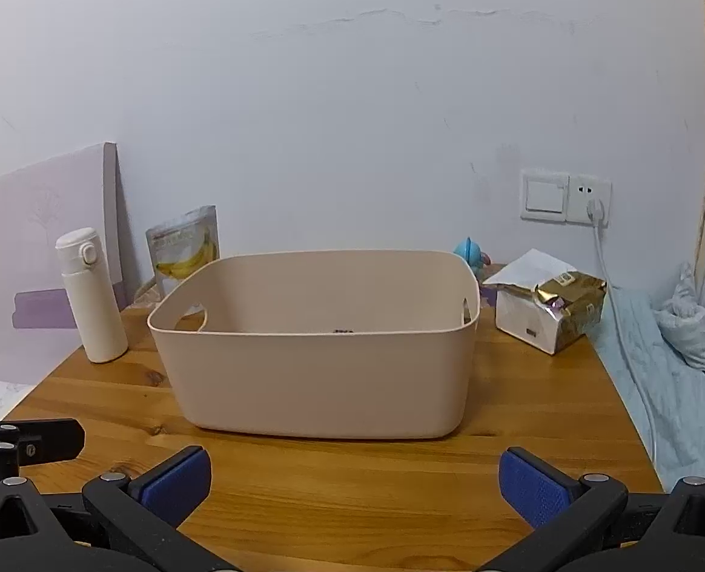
Work out how far the spot at 242,54 is from the camera's viewpoint. (in meters)

0.739 m

How distant is the foil-wrapped box at 553,308 from the spot at 579,169 in meters?

0.368 m

Tell me how far into the scene the foil-wrapped box at 553,308 sits, measured from the camera. (in meters)

0.502 m

I'd like the distance from the camera to the spot at 500,83. (in meters)

0.696 m

Of the spot at 455,368 and the spot at 585,263, which one is farther from the camera?

the spot at 585,263

Give an estimate of the distance between the spot at 455,368 and the spot at 278,493. (in meters)

0.176 m

